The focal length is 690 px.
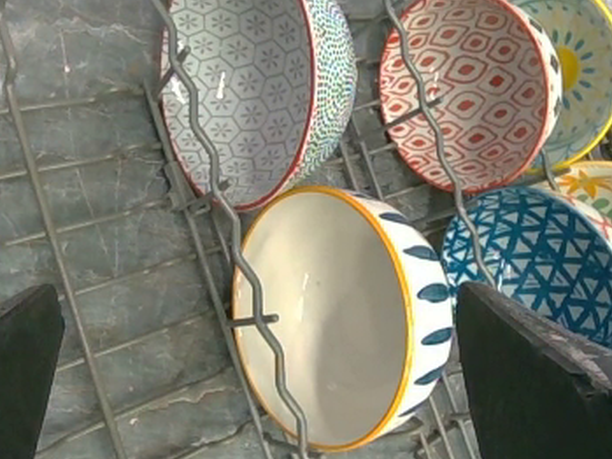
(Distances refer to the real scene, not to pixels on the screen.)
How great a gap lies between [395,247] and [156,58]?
178 mm

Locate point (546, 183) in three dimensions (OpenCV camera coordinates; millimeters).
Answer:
(148, -29, 430)

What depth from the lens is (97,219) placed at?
31.7cm

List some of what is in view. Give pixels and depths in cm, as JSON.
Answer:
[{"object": "grey patterned bowl", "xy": [251, 69], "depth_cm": 31.9}]

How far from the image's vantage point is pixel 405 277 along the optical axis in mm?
257

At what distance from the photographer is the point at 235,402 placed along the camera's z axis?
1.114ft

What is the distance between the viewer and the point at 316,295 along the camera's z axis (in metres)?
0.300

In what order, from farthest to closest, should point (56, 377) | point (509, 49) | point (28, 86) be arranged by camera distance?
1. point (509, 49)
2. point (28, 86)
3. point (56, 377)

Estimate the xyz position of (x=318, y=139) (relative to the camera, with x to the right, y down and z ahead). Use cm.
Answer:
(0.5, -3.6, 27.0)

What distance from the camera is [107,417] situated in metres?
0.298

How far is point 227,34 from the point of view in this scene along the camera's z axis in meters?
0.325

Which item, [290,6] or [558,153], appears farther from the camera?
[558,153]

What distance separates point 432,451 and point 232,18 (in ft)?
0.872

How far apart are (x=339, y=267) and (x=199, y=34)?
135mm

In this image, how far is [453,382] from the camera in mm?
427

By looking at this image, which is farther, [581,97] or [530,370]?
[581,97]

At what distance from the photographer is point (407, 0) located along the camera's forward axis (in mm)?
491

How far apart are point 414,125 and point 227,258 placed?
0.162 m
